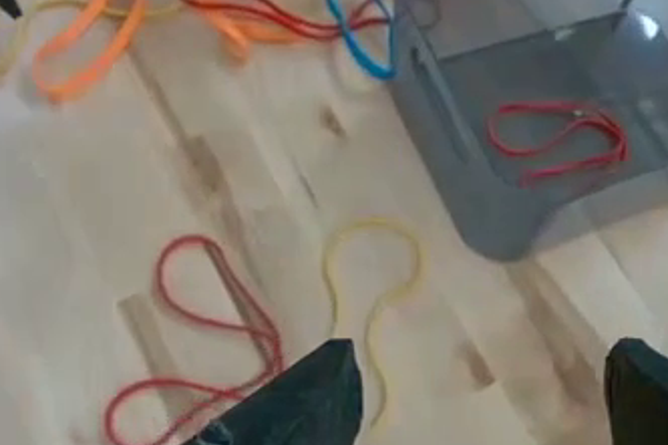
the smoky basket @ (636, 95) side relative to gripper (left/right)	right
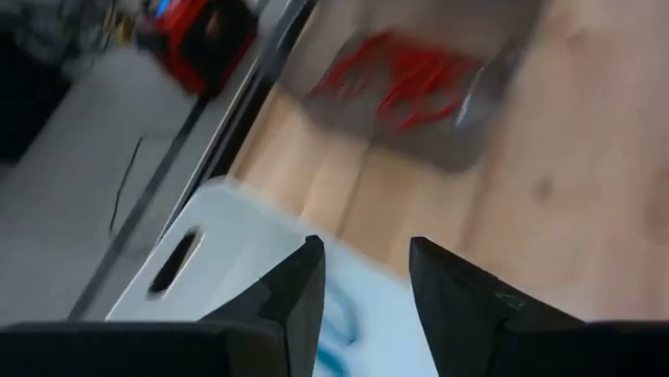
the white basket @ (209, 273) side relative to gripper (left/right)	left
